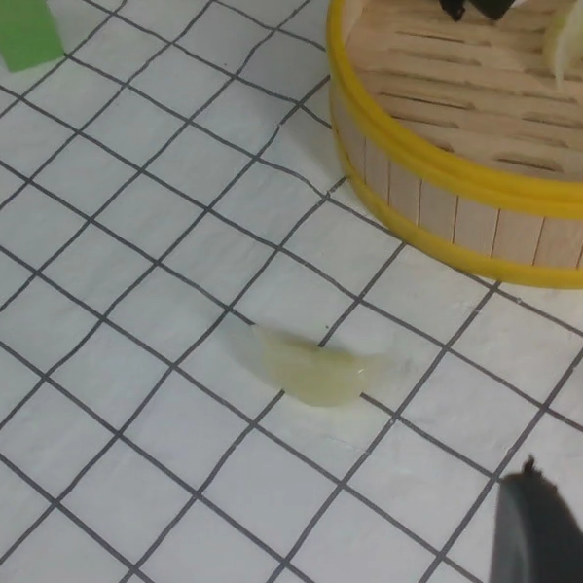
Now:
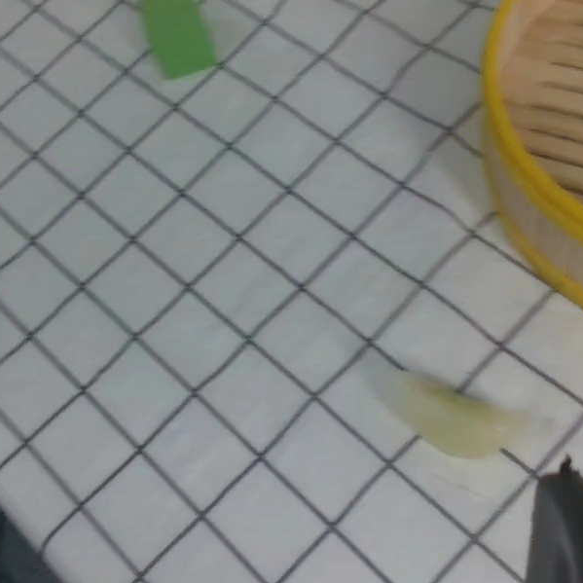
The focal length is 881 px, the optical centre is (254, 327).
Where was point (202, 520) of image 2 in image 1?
[57, 507]
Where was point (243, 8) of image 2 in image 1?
[91, 1]
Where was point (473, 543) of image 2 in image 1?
[341, 489]
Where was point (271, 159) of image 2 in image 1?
[122, 142]
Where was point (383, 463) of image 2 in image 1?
[248, 424]
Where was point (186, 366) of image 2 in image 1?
[35, 351]
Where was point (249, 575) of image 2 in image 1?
[110, 557]
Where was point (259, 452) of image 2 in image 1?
[117, 429]
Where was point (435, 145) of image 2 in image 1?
[286, 118]
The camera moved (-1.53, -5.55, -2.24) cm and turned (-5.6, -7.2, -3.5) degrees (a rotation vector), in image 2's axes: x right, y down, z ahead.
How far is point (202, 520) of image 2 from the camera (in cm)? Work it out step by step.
Match in image 1: (57, 507)
Lens distortion: small
With the camera's turn undone = (57, 507) rotated by (5.6, 7.2, 3.5) degrees = (165, 407)
Parallax in y = 407 - 520 = -113 px
Pixels from centre = 407 - 327 = 80 px
Depth = (focal length · move down - pixels from centre · move ahead) / parallax = (881 · (-5.55) - 80 · (-2.24)) / (-113) = (-4889.55 - (-179.2)) / (-113) = -4710.35 / (-113) = 41.7 cm
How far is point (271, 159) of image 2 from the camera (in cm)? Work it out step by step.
Match in image 1: (122, 142)
Lens distortion: small
With the camera's turn undone = (122, 142) rotated by (5.6, 7.2, 3.5) degrees = (246, 48)
Parallax in y = 48 - 159 = -111 px
Pixels from centre = 48 - 327 = -279 px
Depth = (focal length · move down - pixels from centre · move ahead) / parallax = (881 · (-5.55) - (-279) · (-2.24)) / (-111) = (-4889.55 - 624.96) / (-111) = -5514.51 / (-111) = 49.7 cm
